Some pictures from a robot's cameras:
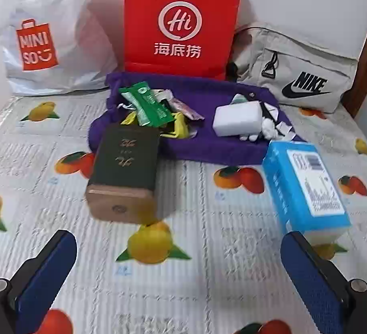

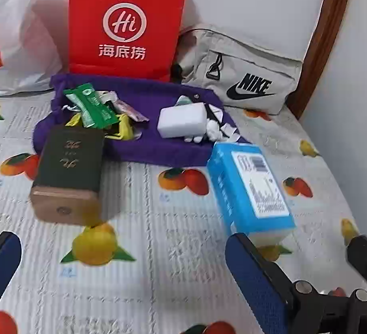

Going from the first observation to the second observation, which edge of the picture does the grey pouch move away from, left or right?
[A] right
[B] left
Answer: [A]
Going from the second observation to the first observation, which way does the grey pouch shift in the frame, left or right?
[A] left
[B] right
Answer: [B]
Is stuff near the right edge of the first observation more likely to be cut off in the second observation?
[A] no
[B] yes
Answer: [A]
